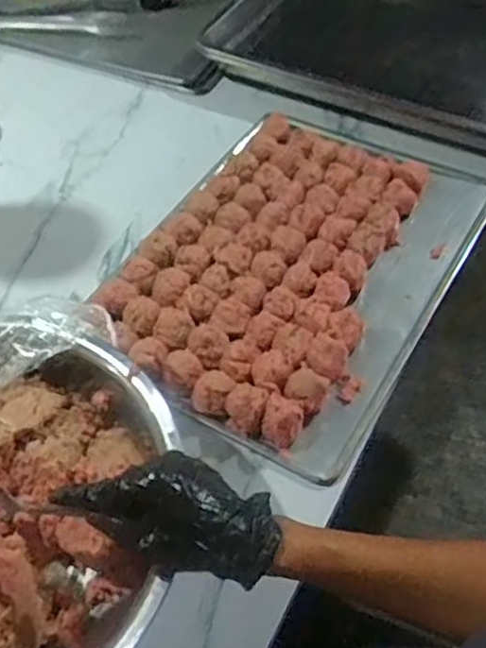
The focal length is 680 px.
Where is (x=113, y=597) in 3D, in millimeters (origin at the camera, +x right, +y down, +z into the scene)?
(-104, 222, 547)

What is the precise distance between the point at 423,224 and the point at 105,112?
46.3 cm

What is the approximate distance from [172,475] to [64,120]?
652 millimetres

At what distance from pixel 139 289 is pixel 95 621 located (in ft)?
1.11

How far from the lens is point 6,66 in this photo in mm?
1032

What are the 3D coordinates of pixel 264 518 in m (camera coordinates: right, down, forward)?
(0.014, 0.128, 0.448)

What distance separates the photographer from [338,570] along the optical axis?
43.9cm

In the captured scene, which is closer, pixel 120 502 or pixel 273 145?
pixel 120 502

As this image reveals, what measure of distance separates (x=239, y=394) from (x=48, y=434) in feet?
0.58

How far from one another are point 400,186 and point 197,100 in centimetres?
32.7

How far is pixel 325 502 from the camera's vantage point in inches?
24.12

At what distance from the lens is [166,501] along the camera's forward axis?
43.6 centimetres

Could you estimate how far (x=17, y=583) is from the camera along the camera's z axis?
497mm

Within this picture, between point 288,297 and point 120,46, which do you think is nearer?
point 288,297

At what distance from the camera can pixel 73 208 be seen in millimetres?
850

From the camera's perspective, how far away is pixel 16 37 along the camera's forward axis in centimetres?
107.3

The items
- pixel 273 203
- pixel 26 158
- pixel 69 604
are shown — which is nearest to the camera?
pixel 69 604

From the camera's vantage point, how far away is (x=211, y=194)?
32.29 inches

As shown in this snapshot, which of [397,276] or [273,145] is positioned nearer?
[397,276]

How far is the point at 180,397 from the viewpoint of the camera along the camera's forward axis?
660 millimetres

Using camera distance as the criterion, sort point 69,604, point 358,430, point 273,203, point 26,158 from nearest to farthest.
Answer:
point 69,604, point 358,430, point 273,203, point 26,158

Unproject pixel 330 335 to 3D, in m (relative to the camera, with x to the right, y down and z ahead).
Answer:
(0.086, 0.012, 0.675)

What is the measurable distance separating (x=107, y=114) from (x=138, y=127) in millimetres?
52
